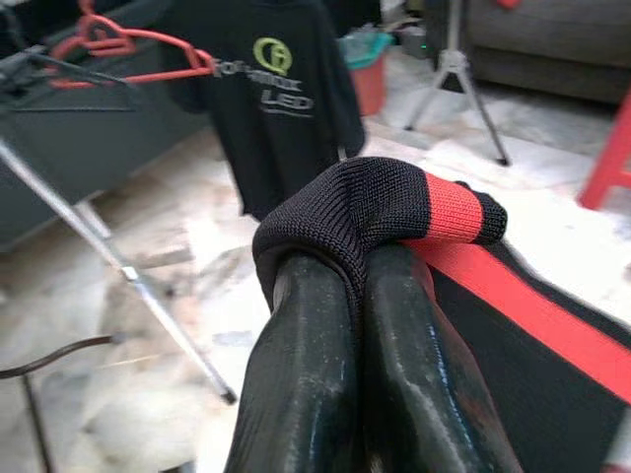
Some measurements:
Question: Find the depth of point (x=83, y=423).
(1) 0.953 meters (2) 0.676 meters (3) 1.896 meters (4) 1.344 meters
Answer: 1

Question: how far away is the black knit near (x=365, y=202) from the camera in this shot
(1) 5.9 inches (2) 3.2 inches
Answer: 2

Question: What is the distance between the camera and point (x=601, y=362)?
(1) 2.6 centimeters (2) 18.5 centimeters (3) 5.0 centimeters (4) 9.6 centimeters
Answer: 4

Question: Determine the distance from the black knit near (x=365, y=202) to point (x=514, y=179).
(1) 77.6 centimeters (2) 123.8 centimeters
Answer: 2

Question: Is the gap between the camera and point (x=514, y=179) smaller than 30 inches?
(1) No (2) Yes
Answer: 1

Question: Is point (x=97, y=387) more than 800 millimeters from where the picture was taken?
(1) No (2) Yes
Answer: 2

